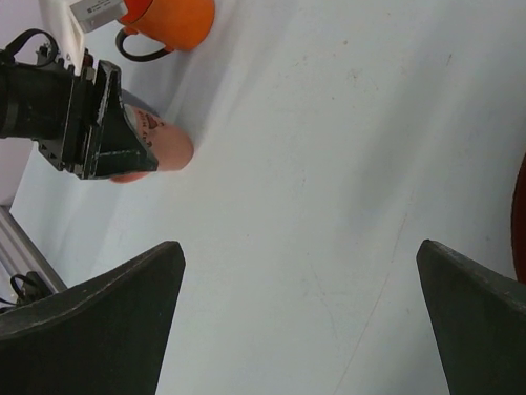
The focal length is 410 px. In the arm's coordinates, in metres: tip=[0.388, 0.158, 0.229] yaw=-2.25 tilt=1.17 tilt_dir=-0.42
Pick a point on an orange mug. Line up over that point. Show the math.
Orange mug: at (170, 8)
Where the gripper would land: (442, 269)
Error right in the image ~ -0.254 m
Error up in the image ~ 0.289 m
Image right, in the arm's axes = (cos(yaw), sin(yaw)) = (cos(-2.25), sin(-2.25)) = (-0.628, -0.778)
Image up, in the arm's axes = (-sin(yaw), cos(yaw)) = (0.778, -0.628)
Move = error right * image right + error up * image up = -0.254 * (-0.628, -0.778) + 0.289 * (0.778, -0.628) = (0.384, 0.016) m
Goal = tip + move = (0.388, 0.158) + (0.384, 0.016) = (0.772, 0.174) m
Distance to move = sqrt(0.384**2 + 0.016**2) = 0.384 m
Lined up to begin with (within 0.02 m)? 0.384 >= 0.02, so no
